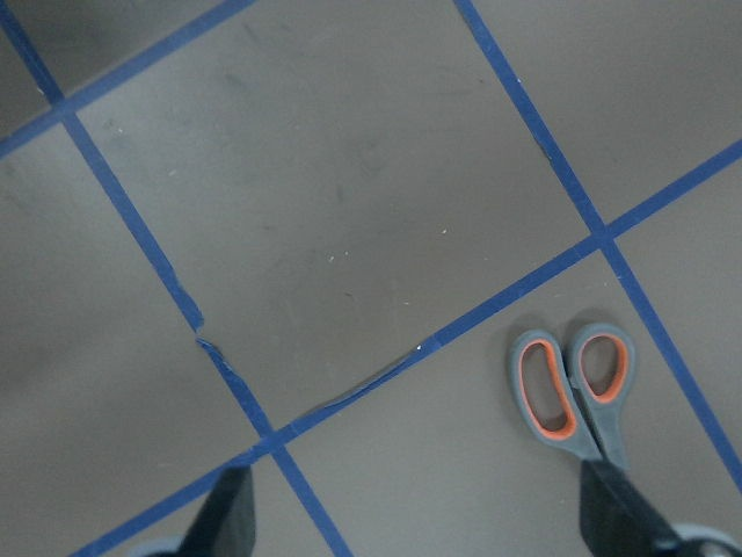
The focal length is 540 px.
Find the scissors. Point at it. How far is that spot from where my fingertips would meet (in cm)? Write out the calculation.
Where the fingertips would meet: at (413, 474), depth ≈ 16.0 cm
Scissors: at (588, 432), depth ≈ 32.9 cm
Forward = object depth - fingertip depth = 32.9 - 16.0 = 16.9 cm
Right of the fingertips ≈ 12.0 cm
Down from the fingertips ≈ 3.5 cm
Distance = √(forward² + right² + down²) = √(16.9² + 12.0² + 3.5²) = 21.0 cm
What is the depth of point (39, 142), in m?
0.320
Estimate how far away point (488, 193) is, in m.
0.329
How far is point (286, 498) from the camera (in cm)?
33.2
